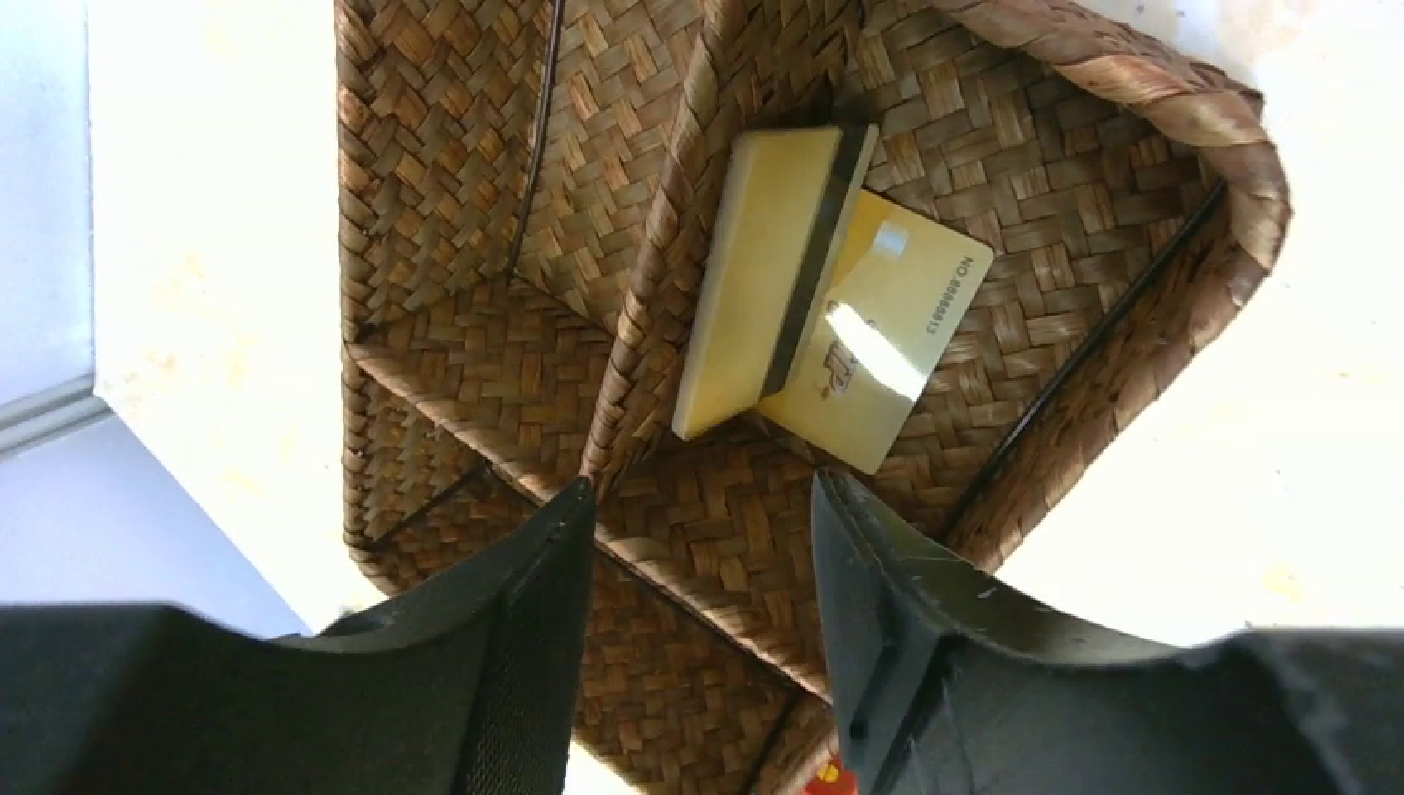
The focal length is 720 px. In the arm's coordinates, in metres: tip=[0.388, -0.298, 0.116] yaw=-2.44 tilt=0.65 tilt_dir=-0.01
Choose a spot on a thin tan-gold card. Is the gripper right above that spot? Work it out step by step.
Thin tan-gold card: pixel (909, 269)
Where the gripper would land: (861, 347)
Offset right in the picture ≈ 0.012 m
Offset up in the picture ≈ 0.027 m
Picture right, in the arm's axes = (cos(yaw), sin(yaw)) = (cos(-2.44), sin(-2.44)) = (-0.764, -0.645)
Picture up, in the arm's axes = (-sin(yaw), cos(yaw)) = (0.645, -0.764)
Move = offset right × picture right + offset up × picture up = 0.012 × (-0.764, -0.645) + 0.027 × (0.645, -0.764) = (0.008, -0.028) m
Goal = tip + move = (0.388, -0.298) + (0.008, -0.028) = (0.396, -0.326) m
Length of the move = √(0.008² + (-0.028)²) = 0.029 m
Lined up (within 0.02 m)? 0.029 ≥ 0.02, so no
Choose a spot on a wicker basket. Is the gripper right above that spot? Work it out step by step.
Wicker basket: pixel (1075, 144)
Where the gripper would land: (861, 347)
Offset right in the picture ≈ 0.048 m
Offset up in the picture ≈ 0.063 m
Picture right, in the arm's axes = (cos(yaw), sin(yaw)) = (cos(-2.44), sin(-2.44)) = (-0.764, -0.645)
Picture up, in the arm's axes = (-sin(yaw), cos(yaw)) = (0.645, -0.764)
Move = offset right × picture right + offset up × picture up = 0.048 × (-0.764, -0.645) + 0.063 × (0.645, -0.764) = (0.004, -0.079) m
Goal = tip + move = (0.388, -0.298) + (0.004, -0.079) = (0.392, -0.377) m
Length of the move = √(0.004² + (-0.079)²) = 0.079 m
Lined up (within 0.02 m)? 0.079 ≥ 0.02, so no
